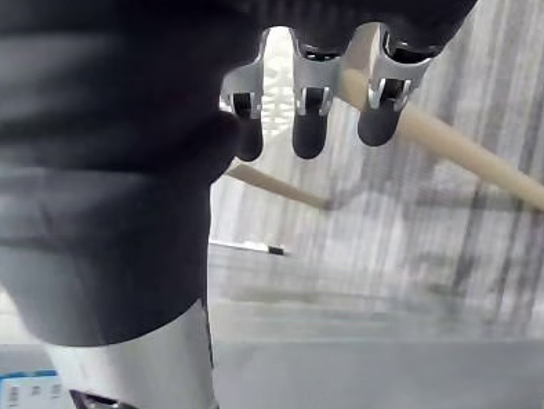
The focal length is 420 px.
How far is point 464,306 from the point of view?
58.8 centimetres

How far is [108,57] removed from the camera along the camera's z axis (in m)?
0.04

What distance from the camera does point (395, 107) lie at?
6.62 inches

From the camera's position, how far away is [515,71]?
0.61 m

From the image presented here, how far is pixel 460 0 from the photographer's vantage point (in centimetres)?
7.9

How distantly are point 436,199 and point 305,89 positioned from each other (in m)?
0.56

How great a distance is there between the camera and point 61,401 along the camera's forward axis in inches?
5.72

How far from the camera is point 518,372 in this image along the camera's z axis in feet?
1.15

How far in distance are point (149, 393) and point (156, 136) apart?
0.04 metres

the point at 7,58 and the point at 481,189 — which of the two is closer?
the point at 7,58

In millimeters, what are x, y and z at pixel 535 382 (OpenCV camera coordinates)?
(238, 161, 367)

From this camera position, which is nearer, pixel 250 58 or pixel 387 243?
pixel 250 58

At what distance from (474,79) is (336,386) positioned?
587 mm

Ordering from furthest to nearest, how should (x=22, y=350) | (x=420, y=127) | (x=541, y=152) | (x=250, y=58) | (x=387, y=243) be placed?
(x=387, y=243), (x=541, y=152), (x=420, y=127), (x=22, y=350), (x=250, y=58)

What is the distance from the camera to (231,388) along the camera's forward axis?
188mm

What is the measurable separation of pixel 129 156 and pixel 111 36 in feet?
0.04

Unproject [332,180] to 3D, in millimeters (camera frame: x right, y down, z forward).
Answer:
(121, -48, 864)

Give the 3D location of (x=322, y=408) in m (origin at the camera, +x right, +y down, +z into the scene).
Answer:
(0.027, 0.109, 0.213)

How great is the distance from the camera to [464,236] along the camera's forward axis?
2.021 feet

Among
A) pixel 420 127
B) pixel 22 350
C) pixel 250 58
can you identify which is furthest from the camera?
pixel 420 127

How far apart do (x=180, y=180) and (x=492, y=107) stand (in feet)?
2.21

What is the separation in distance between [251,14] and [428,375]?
0.912 feet
